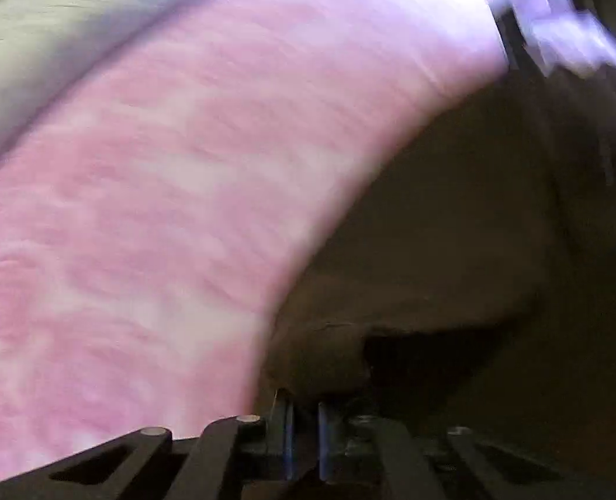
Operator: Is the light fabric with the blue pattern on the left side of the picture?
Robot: The patterned fabric on the left is pink and white, not blue.
Operator: Can you tell me which is farther away, the surface at 287,183 or the surface at 445,45?
Robot: The surface at 445,45.
Operator: Depth of the point located at 463,247 from the viewer?
Robot: 0.214 m.
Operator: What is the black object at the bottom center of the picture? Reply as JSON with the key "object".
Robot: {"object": "robot gripper"}
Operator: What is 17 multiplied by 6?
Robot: It is 102.
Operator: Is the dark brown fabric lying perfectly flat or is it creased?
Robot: It is creased, with a fold near the gripper.
Operator: Depth to the surface at 9,176, please.
Robot: 0.358 m.
Operator: Give me the range from the camera to the pink patterned sheet located at 112,247.
Robot: 0.282 m.
